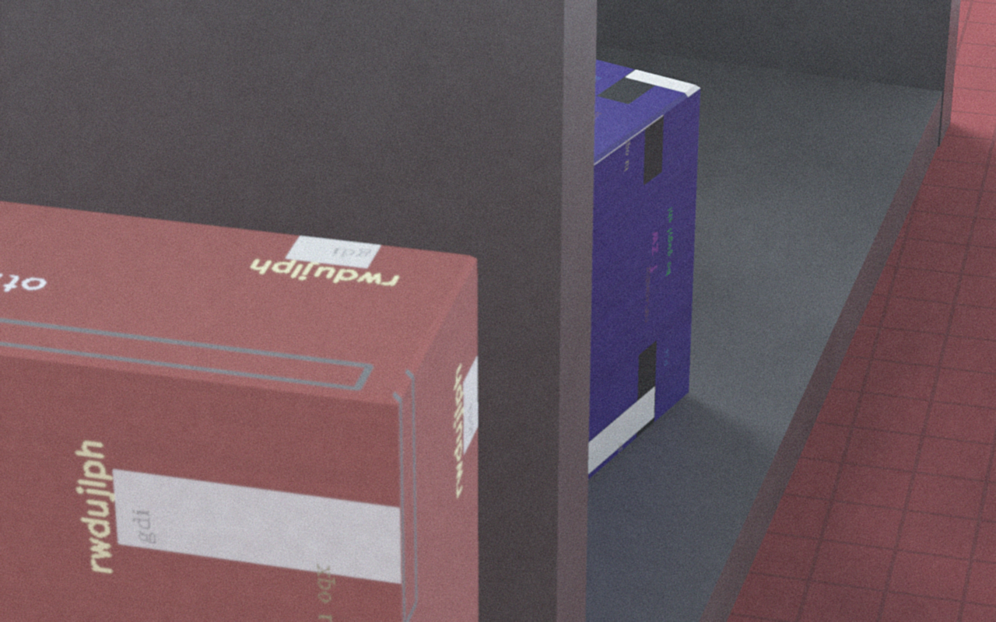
depth of pixel [103, 179]
Give it in cm.
~44.8cm
depth of pixel [663, 65]
Give it in cm.
~81.0cm
depth of pixel [501, 284]
Give it in cm.
~43.4cm
depth of pixel [640, 442]
Give it in cm.
~63.5cm
